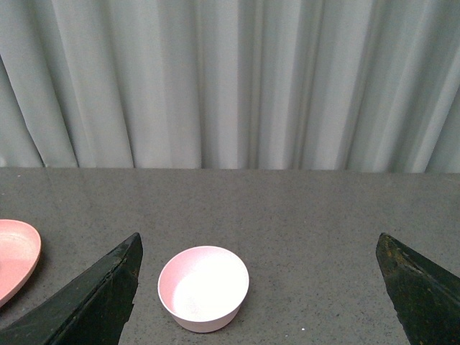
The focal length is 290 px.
The plate at [19, 238] gets reached by a sideways scan starting at the image centre if the scan goes which way, right or left?
Answer:
left
If a grasp were aimed at the exact centre of this view, on which side of the plate at [19, 238] would the gripper close, left or right?
Answer:
right
